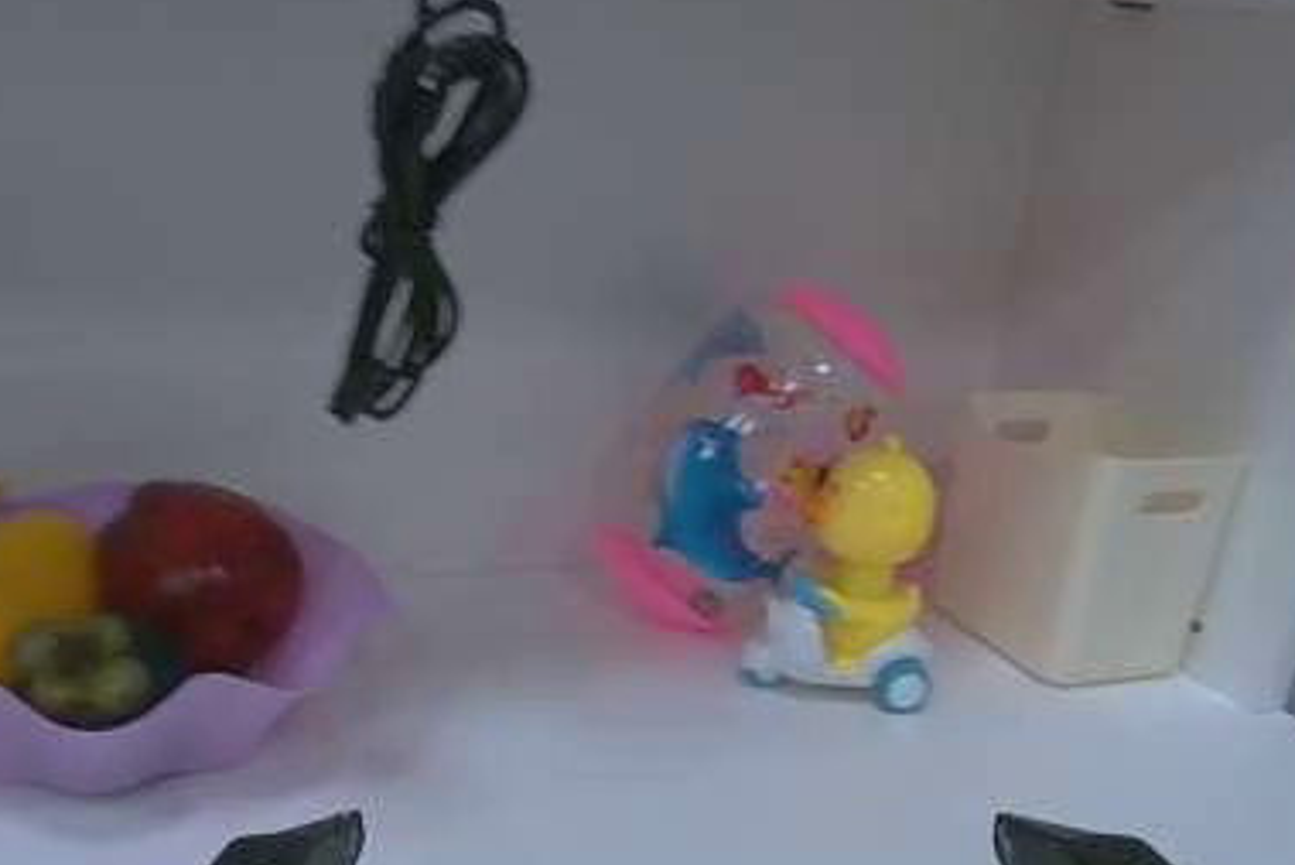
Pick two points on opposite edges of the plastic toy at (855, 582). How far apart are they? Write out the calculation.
Real span ≈ 11.6 cm
Edge pixels: (834, 686), (886, 438)
Span in pixels = √((886 - 834)² + (686 - 438)²) = 253 px
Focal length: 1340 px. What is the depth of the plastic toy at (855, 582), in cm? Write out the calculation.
Depth = focal length × real span / span in pixels = 1340 × 11.6 / 253 = 61.4 cm
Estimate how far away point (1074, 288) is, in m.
0.762
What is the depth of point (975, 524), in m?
0.708
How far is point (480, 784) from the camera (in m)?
0.524
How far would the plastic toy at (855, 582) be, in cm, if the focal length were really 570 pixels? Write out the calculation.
Depth = focal length × real span / span in pixels = 570 × 11.6 / 253 = 26.1 cm
